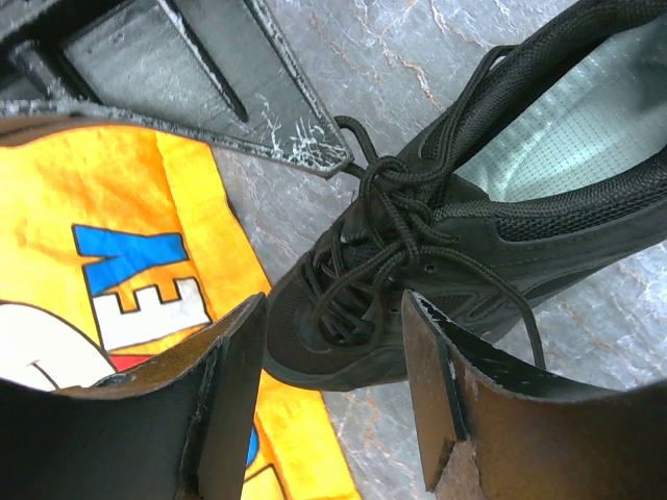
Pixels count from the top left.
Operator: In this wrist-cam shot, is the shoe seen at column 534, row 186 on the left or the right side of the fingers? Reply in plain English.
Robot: The shoe seen at column 534, row 186 lies to the gripper's right.
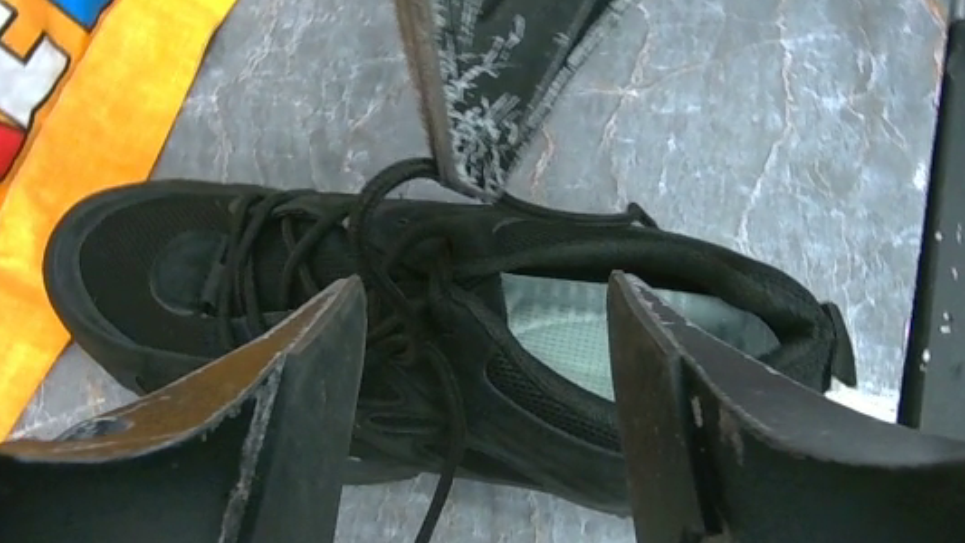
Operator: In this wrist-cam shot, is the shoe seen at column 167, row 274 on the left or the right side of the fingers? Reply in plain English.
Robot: The shoe seen at column 167, row 274 lies to the gripper's left.
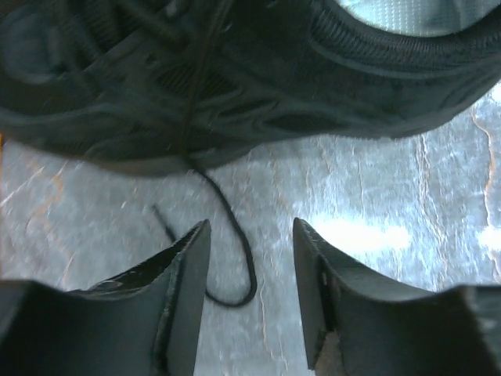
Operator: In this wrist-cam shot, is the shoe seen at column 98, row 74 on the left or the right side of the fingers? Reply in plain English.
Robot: The shoe seen at column 98, row 74 lies to the gripper's left.
